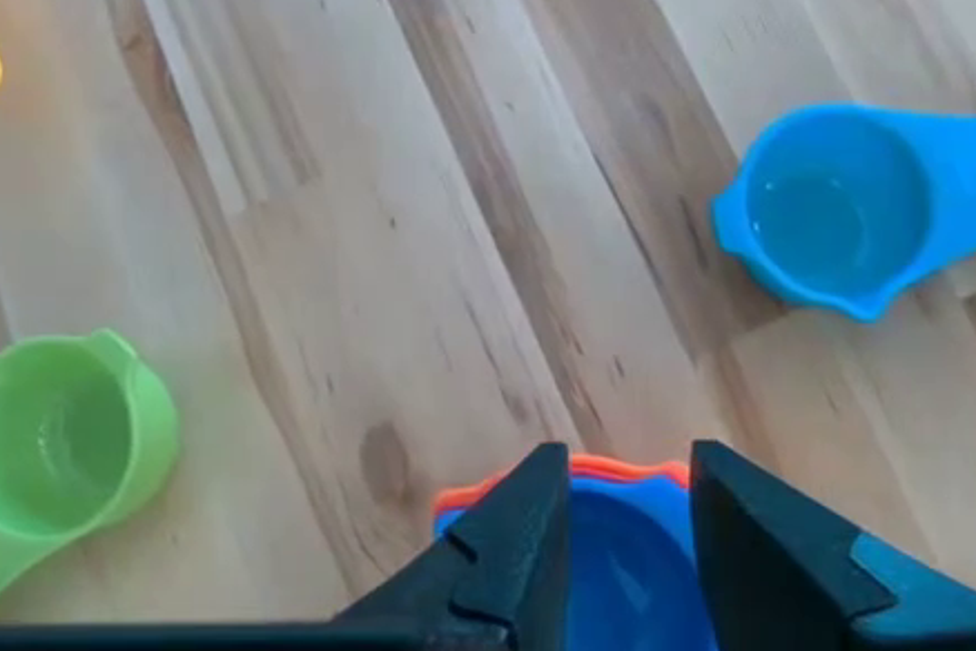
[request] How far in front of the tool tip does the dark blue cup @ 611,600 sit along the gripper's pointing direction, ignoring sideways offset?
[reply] Around 7.5 cm to go.
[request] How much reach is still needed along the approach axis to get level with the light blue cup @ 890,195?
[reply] About 13.0 cm along the axis.
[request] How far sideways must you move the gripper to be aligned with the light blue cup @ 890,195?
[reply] Just about 8.9 cm right.
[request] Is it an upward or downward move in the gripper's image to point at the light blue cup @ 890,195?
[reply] It has to go up to point at the light blue cup @ 890,195.
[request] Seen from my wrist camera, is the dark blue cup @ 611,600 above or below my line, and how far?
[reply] Just 8.7 cm down.
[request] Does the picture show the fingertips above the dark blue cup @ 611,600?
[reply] Yes.
